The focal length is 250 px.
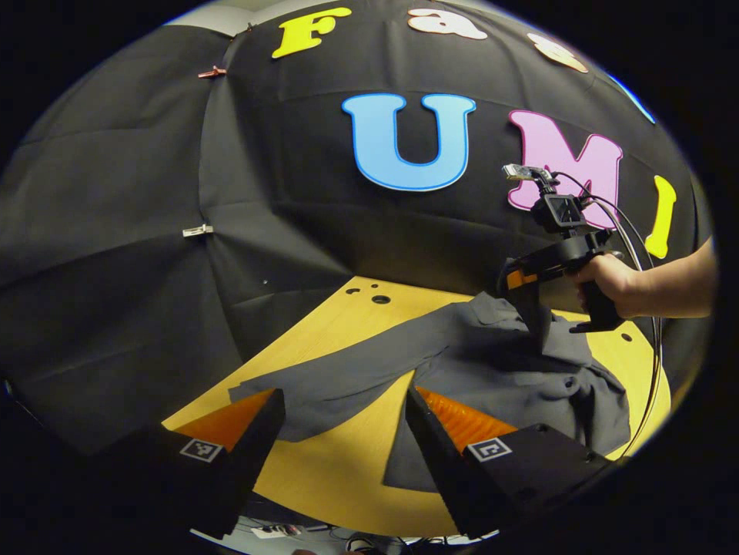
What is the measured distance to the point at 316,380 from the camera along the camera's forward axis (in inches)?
15.02

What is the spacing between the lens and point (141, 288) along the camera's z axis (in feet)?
1.433

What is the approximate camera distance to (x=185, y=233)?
54.4 centimetres

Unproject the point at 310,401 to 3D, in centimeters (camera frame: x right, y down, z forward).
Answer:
(-8.8, 22.1, 33.3)

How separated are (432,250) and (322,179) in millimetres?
383

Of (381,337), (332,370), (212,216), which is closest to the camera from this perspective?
(332,370)

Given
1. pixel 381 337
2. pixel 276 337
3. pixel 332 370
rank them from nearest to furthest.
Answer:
pixel 332 370
pixel 381 337
pixel 276 337

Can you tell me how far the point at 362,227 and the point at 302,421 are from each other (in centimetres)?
57.4

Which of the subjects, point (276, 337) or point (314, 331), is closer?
point (314, 331)

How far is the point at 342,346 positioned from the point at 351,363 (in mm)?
59

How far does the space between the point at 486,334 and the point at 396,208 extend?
0.425 metres

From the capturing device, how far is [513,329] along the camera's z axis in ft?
1.751

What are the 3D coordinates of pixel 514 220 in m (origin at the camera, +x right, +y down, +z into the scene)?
(0.372, -0.166, 0.535)

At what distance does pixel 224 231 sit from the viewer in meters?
0.639

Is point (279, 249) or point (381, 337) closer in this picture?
point (381, 337)

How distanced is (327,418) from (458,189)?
23.97 inches

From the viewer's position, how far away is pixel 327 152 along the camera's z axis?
593 millimetres

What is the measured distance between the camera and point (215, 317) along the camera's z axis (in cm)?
66.1

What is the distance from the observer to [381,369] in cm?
42.3

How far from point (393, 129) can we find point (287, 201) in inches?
15.93

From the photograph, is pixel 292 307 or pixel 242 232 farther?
pixel 292 307

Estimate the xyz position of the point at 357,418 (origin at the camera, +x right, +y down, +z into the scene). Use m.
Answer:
(-0.012, 0.236, 0.308)

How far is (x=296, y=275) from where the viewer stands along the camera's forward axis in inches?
30.79
